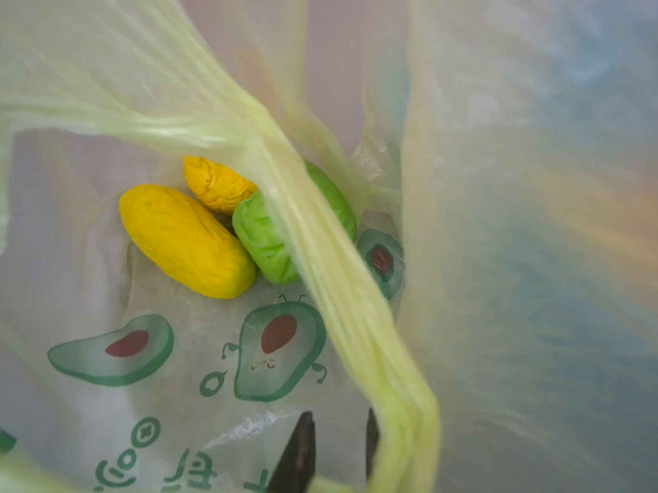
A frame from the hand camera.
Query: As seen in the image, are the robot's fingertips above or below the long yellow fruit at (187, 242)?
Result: below
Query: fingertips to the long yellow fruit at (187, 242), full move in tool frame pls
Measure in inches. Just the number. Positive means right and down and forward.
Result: [-3.8, -0.3, 4.6]
